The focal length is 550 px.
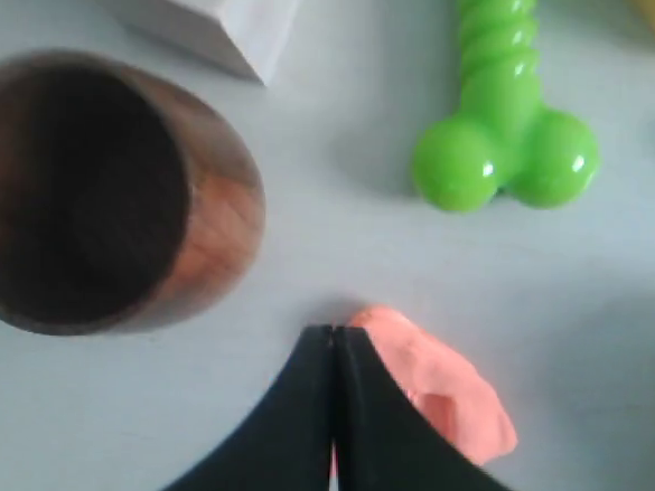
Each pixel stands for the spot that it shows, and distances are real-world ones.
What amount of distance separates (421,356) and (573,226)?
0.234 ft

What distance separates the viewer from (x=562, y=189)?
17.3cm

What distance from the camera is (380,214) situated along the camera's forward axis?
20.1 centimetres

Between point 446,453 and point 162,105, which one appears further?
point 162,105

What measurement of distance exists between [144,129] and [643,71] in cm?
17.4

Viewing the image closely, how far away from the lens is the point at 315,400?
8.6 centimetres

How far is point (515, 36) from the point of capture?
0.172m

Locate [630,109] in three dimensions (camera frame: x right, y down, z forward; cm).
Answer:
(10.7, -4.8, 19.3)

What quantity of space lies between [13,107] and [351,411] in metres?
0.118

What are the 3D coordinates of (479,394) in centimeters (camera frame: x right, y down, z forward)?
(5.3, 5.2, 19.5)

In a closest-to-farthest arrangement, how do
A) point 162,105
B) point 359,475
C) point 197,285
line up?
point 359,475 < point 162,105 < point 197,285

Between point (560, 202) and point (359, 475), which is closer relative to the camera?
point (359, 475)

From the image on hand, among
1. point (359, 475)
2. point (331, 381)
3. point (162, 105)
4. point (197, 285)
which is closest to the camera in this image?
point (359, 475)

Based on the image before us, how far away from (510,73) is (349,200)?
0.227ft

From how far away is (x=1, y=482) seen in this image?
0.217 meters

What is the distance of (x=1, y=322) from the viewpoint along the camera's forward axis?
216 mm

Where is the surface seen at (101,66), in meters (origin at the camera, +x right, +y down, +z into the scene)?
(-0.051, -0.041, 0.125)

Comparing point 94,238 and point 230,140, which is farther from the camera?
point 94,238

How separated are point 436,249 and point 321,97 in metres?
0.070

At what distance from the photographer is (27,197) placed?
0.167 m

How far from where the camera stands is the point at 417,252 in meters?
0.201

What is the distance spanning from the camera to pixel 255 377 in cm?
20.8

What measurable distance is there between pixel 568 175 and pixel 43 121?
155 mm
